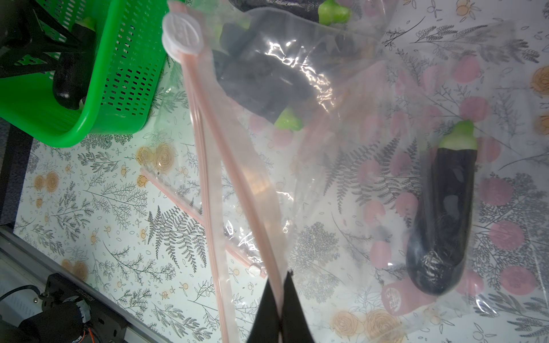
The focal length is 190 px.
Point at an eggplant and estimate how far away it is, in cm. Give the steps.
Pixel: (441, 229)
Edge pixels: (430, 294), (455, 124)
Apparent span = sqrt((455 - 430)^2 + (294 - 124)^2) = 172 px
Real span ≈ 16.9 cm
Depth = focal length * real span / apparent span = 190 * 16.9 / 172 = 18.7 cm
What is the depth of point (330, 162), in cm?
23.2
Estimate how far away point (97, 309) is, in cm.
32.2
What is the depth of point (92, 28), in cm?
34.6
